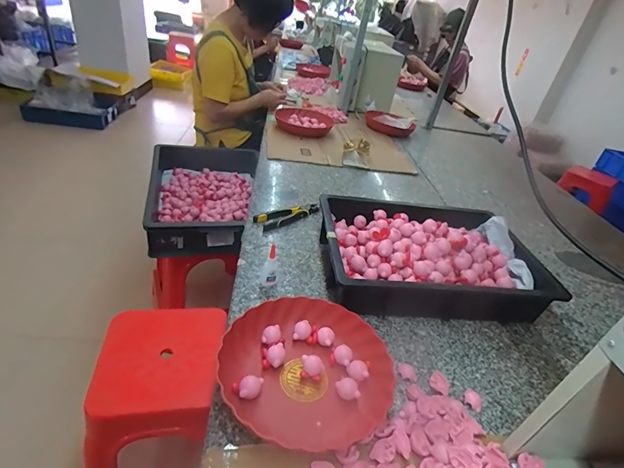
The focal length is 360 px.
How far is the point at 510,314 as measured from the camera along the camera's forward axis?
68.0cm

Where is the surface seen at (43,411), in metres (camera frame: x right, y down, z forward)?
(-0.883, 0.583, 1.177)

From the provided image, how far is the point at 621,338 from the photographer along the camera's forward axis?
0.34 metres

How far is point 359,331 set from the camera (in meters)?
0.57

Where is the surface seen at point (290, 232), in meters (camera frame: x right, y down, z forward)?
(-0.050, -0.003, 0.836)

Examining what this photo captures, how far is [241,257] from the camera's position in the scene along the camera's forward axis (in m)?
0.72

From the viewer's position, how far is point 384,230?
0.73 m

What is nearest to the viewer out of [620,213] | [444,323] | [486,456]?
[486,456]

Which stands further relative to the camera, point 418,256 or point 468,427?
point 418,256

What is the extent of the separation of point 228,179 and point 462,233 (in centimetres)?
94.6

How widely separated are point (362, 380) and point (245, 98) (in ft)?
4.42

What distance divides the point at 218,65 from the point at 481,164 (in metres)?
1.13

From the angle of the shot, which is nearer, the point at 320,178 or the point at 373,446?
the point at 373,446

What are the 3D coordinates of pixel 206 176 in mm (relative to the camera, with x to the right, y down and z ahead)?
(-418, -228, 1415)

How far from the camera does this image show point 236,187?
136.3 centimetres

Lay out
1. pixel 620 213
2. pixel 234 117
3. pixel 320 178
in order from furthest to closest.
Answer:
pixel 620 213
pixel 234 117
pixel 320 178

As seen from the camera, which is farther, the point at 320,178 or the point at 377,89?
the point at 377,89

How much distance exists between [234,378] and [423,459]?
0.26 metres

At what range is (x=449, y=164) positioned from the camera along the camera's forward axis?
4.741 ft

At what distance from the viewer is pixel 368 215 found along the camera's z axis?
0.83 m

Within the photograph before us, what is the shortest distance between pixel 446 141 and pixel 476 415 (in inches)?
57.80

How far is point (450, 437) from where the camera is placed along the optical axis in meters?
0.46

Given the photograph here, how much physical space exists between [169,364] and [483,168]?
1352mm
